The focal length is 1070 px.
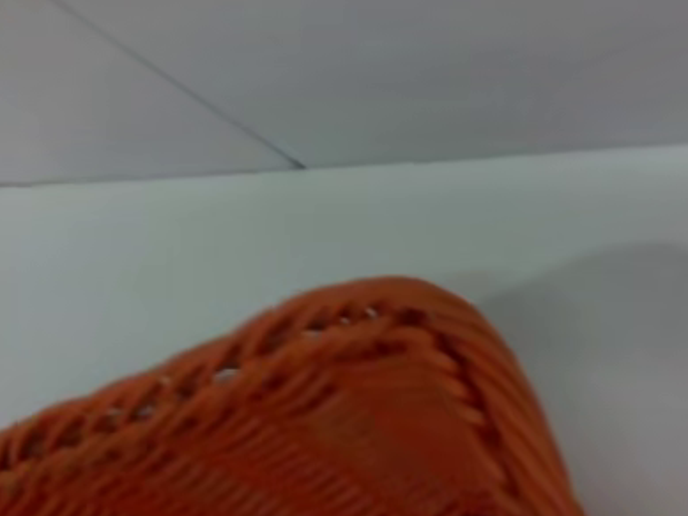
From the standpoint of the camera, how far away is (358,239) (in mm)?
367

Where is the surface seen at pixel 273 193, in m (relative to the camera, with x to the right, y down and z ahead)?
(-0.026, -0.023, 0.392)

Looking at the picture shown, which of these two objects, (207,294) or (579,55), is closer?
(579,55)

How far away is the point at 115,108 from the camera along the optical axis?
361mm

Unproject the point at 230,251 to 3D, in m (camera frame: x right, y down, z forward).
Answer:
(-0.042, -0.002, 0.395)

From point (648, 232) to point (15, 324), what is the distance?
263mm

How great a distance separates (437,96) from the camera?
310mm

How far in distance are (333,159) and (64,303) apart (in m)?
0.14

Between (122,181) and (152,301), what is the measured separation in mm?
55

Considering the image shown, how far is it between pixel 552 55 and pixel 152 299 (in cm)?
19.5

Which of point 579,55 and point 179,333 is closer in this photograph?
point 579,55

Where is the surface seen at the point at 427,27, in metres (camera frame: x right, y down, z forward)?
(0.021, -0.058, 0.274)

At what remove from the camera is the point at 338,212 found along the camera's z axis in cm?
37.4

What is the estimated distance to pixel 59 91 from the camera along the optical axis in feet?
1.17

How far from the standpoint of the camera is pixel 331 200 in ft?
1.24

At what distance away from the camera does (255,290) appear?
383mm

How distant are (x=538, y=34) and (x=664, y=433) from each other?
4.61 inches

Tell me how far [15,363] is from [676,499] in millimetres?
271

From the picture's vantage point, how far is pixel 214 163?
394mm

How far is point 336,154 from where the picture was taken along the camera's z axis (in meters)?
0.37
